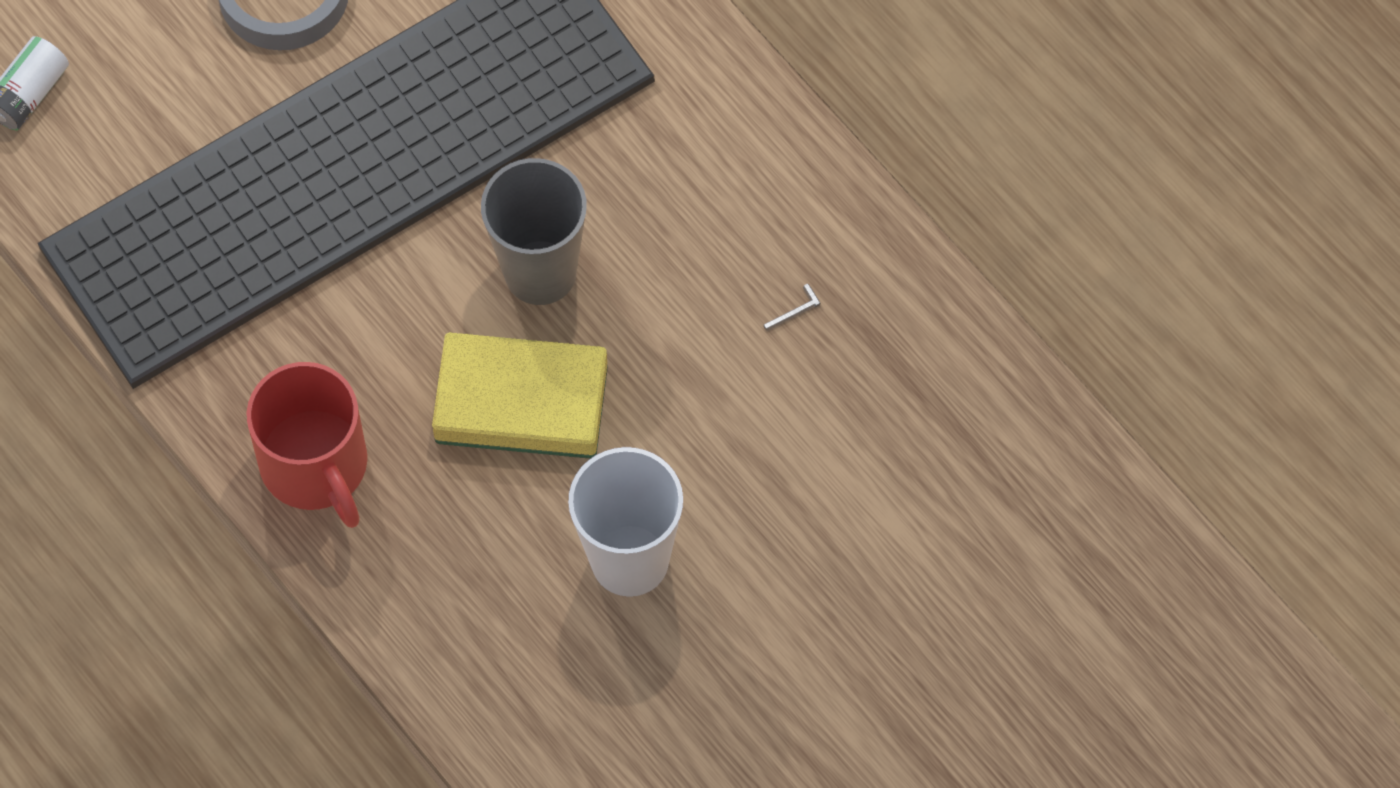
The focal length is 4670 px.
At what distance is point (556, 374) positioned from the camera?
10.579ft

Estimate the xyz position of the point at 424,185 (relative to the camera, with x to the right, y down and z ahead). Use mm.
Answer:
(-194, -147, 3297)

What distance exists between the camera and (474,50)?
10.956ft

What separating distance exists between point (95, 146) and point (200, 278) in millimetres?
140

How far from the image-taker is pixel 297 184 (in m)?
3.302

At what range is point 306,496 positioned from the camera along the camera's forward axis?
3195 millimetres

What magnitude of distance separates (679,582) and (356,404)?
25.2 centimetres

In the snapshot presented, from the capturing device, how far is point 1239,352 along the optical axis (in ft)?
14.012

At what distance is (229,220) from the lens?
3.291m

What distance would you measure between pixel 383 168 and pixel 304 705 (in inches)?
37.68

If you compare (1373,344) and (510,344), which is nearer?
(510,344)

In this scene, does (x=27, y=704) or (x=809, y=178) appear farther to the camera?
(x=27, y=704)

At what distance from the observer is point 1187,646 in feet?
10.401

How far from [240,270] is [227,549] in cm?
96.6

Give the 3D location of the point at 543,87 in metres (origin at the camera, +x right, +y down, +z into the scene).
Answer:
(-0.111, -0.218, 3.327)

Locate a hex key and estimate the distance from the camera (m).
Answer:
(797,310), 3.268 m

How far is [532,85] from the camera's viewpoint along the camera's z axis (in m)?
3.328
